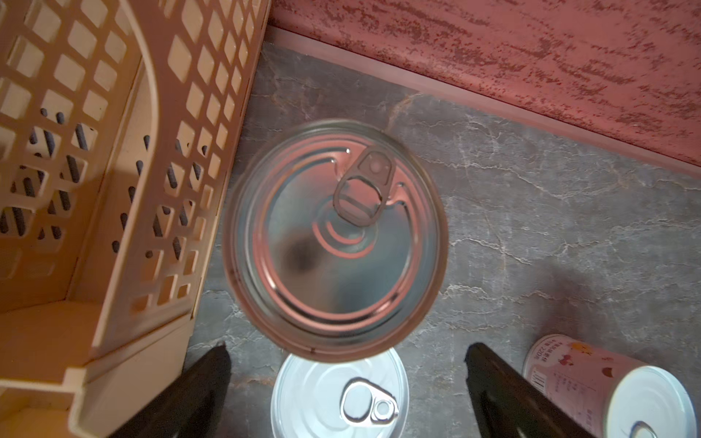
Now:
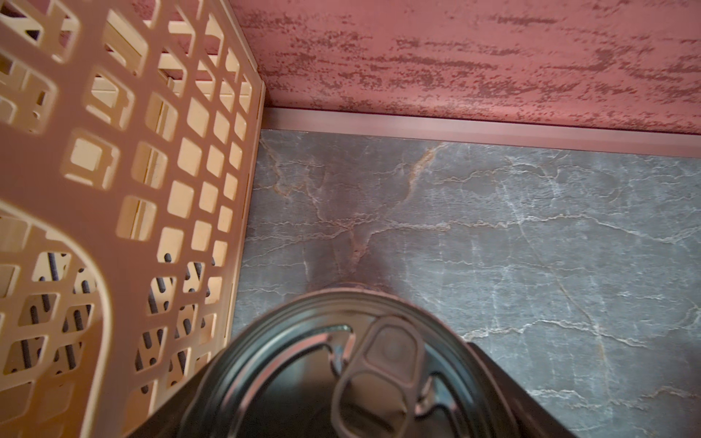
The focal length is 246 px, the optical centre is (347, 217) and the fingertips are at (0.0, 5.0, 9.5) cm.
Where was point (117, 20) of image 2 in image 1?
out of view
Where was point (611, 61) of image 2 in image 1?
[548, 51]
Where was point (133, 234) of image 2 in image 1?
[175, 71]
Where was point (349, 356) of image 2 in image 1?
[347, 167]
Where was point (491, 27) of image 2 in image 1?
out of view
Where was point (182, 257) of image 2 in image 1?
[200, 117]
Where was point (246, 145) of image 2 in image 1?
[251, 49]
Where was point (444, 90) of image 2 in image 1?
[428, 47]
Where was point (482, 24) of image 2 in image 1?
out of view
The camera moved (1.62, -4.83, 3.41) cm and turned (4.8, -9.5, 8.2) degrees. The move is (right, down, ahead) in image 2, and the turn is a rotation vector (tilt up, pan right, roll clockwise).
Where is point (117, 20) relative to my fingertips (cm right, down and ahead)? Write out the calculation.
Match in image 1: out of view, so can't triangulate
Depth ≈ 8.5 cm
Right of the camera ≈ -8.0 cm
Down from the camera ≈ -6.4 cm
Offset = (right, down, depth) − fingertips = (-8.0, -6.4, 8.5) − (0.0, 5.0, 9.5) = (-8.0, -11.4, -1.0) cm
Would closing now pinch that exact spot? no
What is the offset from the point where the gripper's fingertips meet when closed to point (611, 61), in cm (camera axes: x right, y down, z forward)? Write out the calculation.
Match in image 1: (548, 51)
Lens distortion: small
Without the rotation = (548, 51) rotated by (-4.8, 9.5, -8.2) degrees = (582, 25)
Parallax in y = 25 − 61 = -36 px
Pixels from centre = 25 − 217 = -192 px
Depth = (focal length × move down − pixels from centre × move ahead) ÷ parallax = (246 × (-4.83) − (-192) × 3.41) ÷ (-36) = (-1188.18 − (-654.72)) ÷ (-36) = -533.46 ÷ (-36) = 14.8 cm
Right of the camera ≈ 16.0 cm
Down from the camera ≈ -8.8 cm
Offset = (right, down, depth) − fingertips = (16.0, -8.8, 14.8) − (0.0, 5.0, 9.5) = (16.0, -13.8, 5.3) cm
Would closing now pinch that exact spot? no
